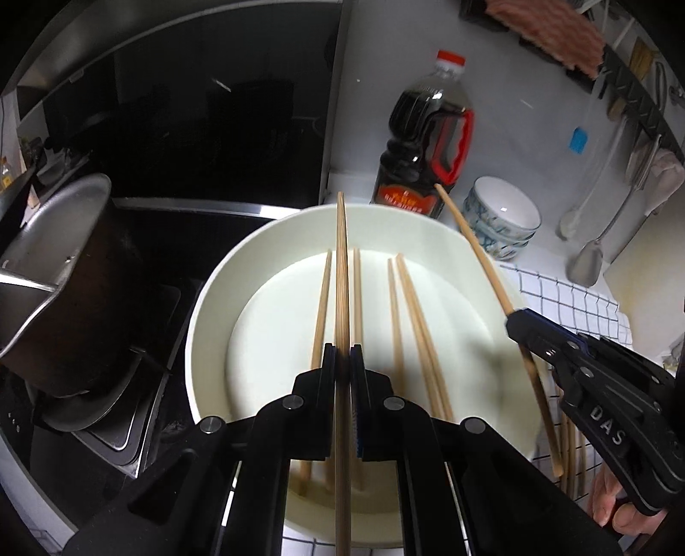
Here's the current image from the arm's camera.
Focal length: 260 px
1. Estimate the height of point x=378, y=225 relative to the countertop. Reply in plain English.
It's 36mm up.
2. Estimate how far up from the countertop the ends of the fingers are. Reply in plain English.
I'd estimate 82mm.
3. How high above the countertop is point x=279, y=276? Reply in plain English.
It's 0mm up.
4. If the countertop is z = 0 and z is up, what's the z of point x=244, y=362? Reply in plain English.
Its height is 0mm.
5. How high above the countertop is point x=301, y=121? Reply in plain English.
Its height is 114mm.
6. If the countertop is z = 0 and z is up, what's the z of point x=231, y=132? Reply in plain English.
Its height is 95mm.
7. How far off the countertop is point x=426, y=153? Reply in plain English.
Its height is 108mm.
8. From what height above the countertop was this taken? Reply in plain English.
It's 205mm up.
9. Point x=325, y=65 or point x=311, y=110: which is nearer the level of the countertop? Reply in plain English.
Point x=311, y=110 is lower.
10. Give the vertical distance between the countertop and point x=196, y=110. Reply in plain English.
Its height is 128mm.
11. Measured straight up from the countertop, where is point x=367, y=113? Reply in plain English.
Its height is 114mm.
